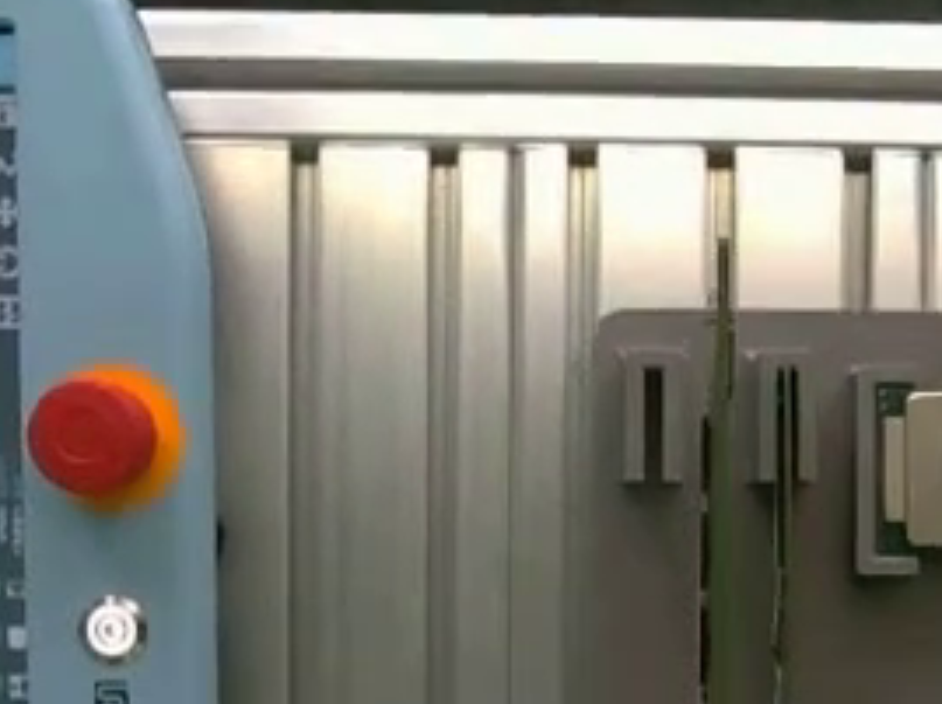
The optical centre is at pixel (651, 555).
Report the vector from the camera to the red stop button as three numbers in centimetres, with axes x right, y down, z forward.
(-13.7, -2.9, 33.6)
